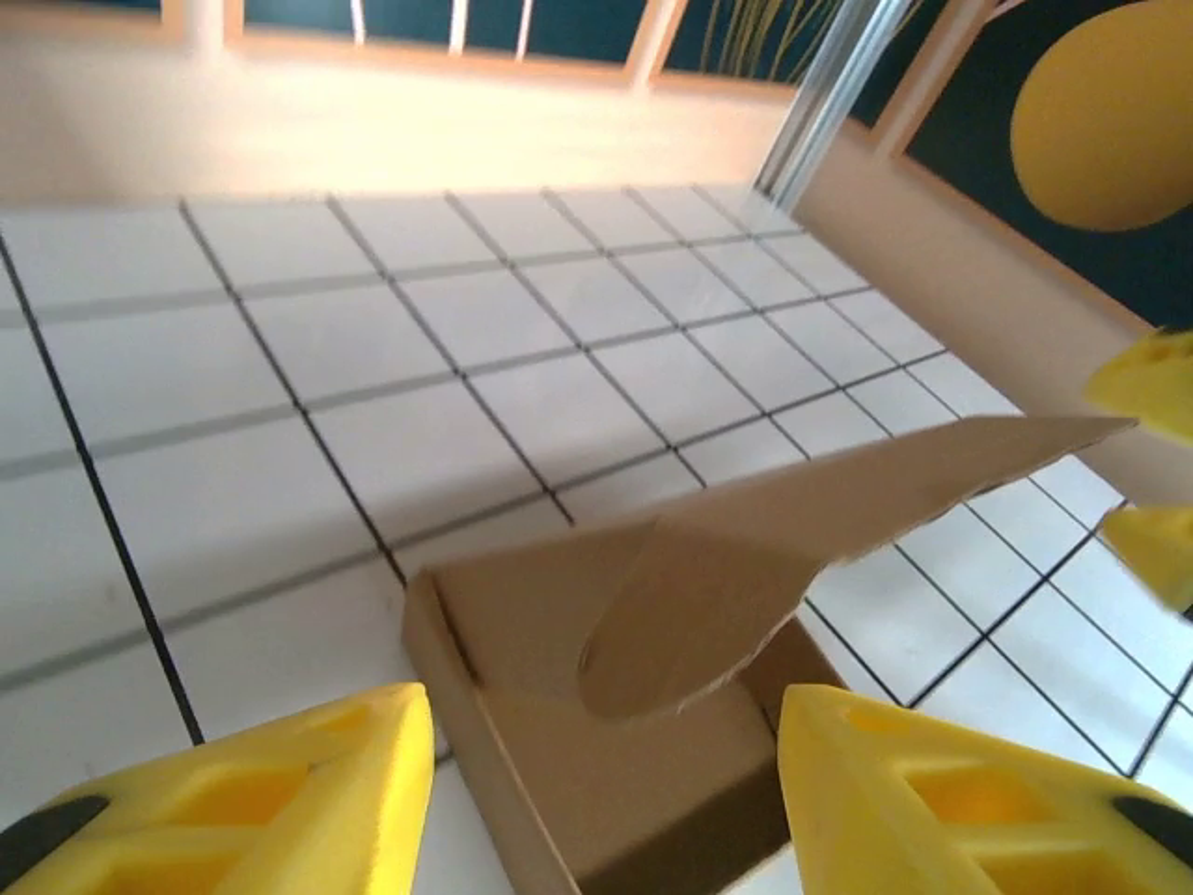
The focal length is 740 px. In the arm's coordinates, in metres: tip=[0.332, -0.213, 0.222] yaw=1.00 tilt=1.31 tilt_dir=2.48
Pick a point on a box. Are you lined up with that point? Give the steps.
Box: pixel (623, 802)
Spot straight below the gripper: below the image
Error right in the image ~ 0.083 m
Error up in the image ~ 0.082 m
Image right, in the arm's axes = (cos(yaw), sin(yaw)) = (cos(1.00), sin(1.00)) = (0.540, 0.841)
Image up, in the arm's axes = (-sin(yaw), cos(yaw)) = (-0.841, 0.540)
Move = error right * image right + error up * image up = 0.083 * (0.540, 0.841) + 0.082 * (-0.841, 0.540) = (-0.024, 0.114) m
Goal = tip + move = (0.332, -0.213) + (-0.024, 0.114) = (0.308, -0.099) m
Distance to move = sqrt((-0.024)**2 + 0.114**2) = 0.116 m
Lined up (within 0.02 m)? 0.116 >= 0.02, so no
